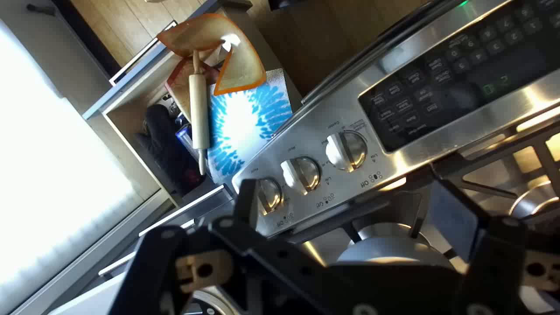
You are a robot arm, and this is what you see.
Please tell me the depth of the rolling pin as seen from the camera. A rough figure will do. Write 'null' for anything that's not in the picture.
1190 millimetres or so.
